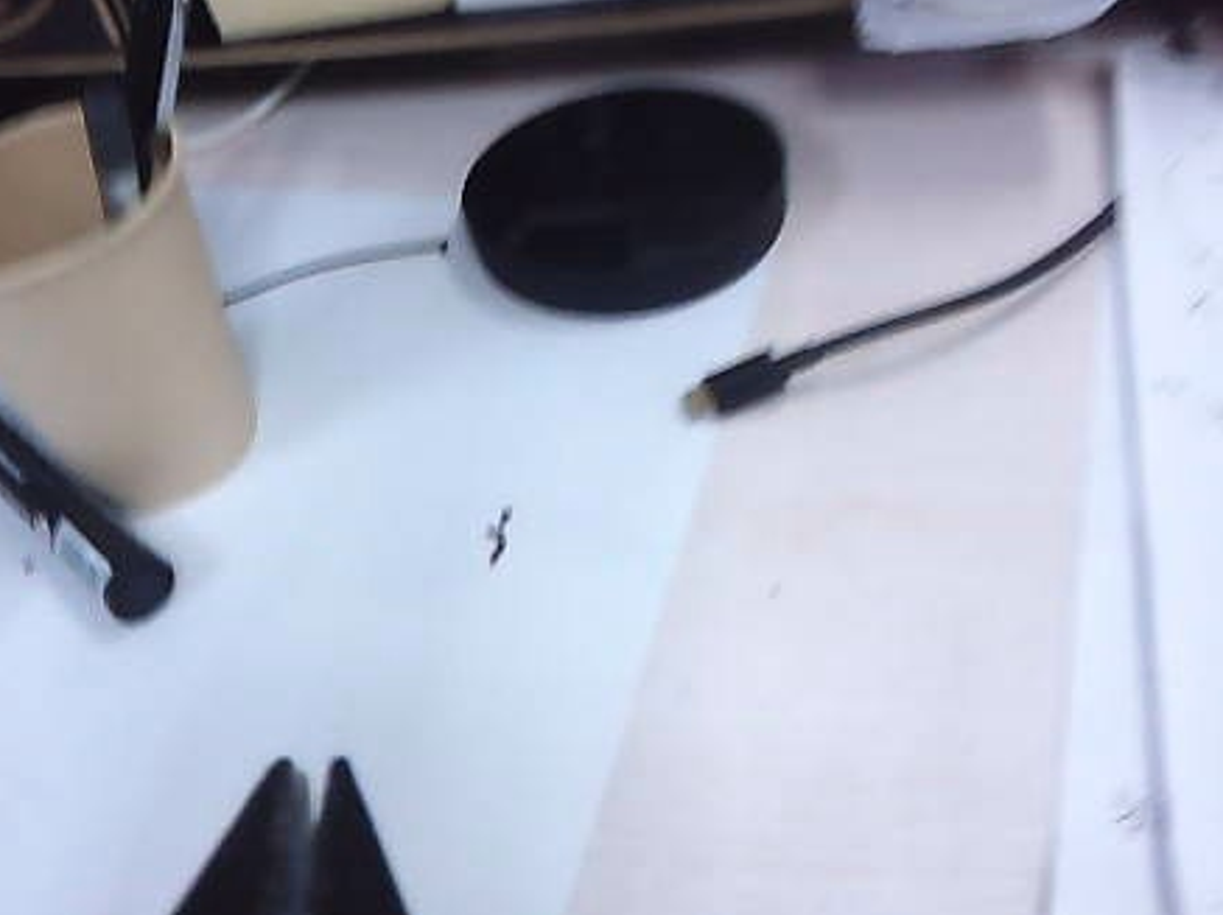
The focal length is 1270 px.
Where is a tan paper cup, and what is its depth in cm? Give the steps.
Position in the image: (96, 325)
Edge pixels: (0, 388), (197, 230)
Apparent span = √((197 - 0)² + (388 - 230)²) = 253 px
Real span ≈ 6.4 cm
Distance from the camera = focal length · real span / apparent span = 1270 · 6.4 / 253 = 32.1 cm
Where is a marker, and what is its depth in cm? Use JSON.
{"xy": [132, 580], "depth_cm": 31.1}
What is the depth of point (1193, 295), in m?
0.32
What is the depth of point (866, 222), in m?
0.37
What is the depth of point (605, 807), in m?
0.25
